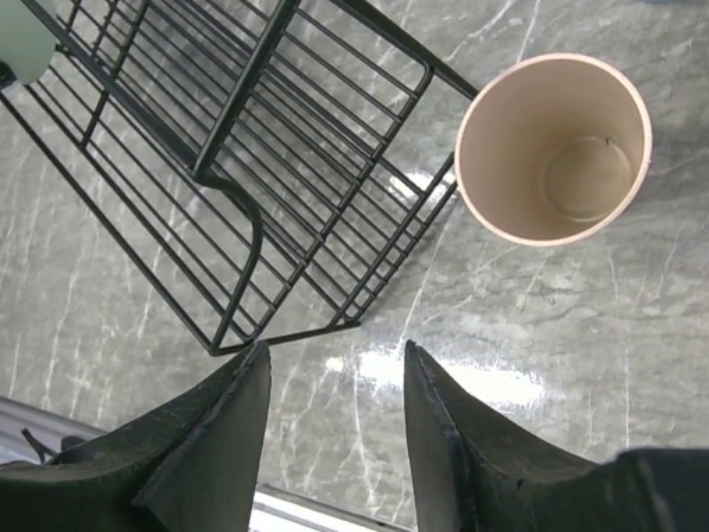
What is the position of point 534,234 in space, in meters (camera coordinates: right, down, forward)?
(0.091, -0.016, 0.279)

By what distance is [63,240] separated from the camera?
661 mm

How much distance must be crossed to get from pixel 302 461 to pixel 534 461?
449 mm

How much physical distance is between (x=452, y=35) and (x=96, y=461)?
40.2 centimetres

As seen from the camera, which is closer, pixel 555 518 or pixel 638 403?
pixel 555 518

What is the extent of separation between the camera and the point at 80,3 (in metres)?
0.618

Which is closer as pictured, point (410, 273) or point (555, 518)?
point (555, 518)

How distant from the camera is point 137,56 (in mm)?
582

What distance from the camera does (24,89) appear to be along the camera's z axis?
0.692 metres

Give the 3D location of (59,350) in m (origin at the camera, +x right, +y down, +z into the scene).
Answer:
(-0.370, 0.106, 0.677)

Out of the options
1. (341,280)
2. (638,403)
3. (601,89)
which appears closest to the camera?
(601,89)

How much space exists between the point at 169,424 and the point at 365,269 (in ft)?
1.192

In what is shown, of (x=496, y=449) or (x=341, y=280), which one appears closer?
(x=496, y=449)

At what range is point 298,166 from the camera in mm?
479

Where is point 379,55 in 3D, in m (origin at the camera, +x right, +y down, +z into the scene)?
(0.020, -0.166, 0.438)

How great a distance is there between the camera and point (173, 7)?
55.1cm

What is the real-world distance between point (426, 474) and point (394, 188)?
35.1 centimetres

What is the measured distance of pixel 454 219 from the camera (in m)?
0.410

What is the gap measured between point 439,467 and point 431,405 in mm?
16

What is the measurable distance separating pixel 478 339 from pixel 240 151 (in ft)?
0.907

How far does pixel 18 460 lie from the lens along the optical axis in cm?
71.9

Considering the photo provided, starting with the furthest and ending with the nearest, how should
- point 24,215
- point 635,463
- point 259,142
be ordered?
point 24,215 > point 259,142 > point 635,463

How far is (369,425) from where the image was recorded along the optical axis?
45.1cm
